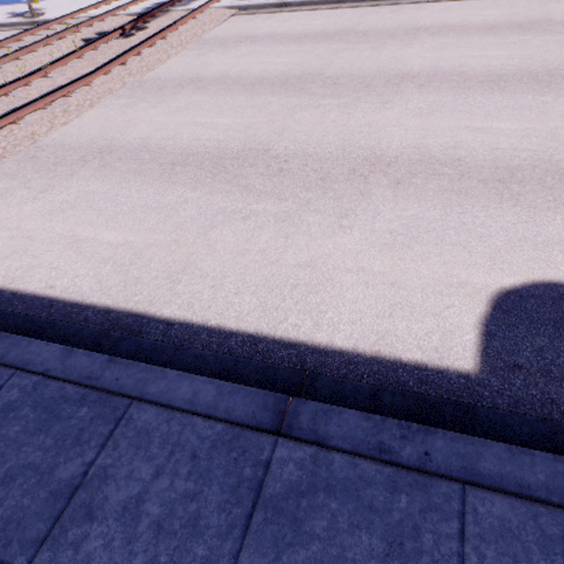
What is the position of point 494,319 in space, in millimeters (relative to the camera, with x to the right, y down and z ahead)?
(1983, 336, 4124)

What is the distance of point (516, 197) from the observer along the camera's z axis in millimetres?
5459

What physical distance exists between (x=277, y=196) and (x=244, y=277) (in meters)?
1.69

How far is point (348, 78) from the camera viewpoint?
933 cm

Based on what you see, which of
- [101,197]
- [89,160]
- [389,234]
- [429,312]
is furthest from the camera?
[89,160]

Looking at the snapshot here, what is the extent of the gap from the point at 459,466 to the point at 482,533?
382 mm

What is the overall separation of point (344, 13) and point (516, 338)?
1374cm

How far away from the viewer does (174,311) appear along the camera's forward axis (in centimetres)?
470

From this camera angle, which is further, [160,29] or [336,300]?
[160,29]

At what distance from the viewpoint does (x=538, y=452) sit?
2.94m

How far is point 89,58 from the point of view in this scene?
1296 cm

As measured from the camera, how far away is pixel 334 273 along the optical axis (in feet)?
15.9

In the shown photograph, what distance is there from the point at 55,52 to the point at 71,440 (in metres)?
15.1

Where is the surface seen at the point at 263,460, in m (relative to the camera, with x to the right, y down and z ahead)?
(-0.13, 1.23, 3.14)

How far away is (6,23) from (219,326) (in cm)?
2272

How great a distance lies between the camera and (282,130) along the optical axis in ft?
25.4

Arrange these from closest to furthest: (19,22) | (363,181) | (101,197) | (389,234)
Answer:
(389,234) < (363,181) < (101,197) < (19,22)

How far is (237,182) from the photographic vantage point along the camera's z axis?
21.5 feet

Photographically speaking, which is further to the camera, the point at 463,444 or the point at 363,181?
the point at 363,181

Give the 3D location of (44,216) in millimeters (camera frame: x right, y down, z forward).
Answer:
(-3557, -993, 6486)

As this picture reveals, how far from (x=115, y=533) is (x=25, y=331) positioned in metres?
2.61

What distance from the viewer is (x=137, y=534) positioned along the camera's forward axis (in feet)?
9.48

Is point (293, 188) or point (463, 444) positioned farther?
point (293, 188)
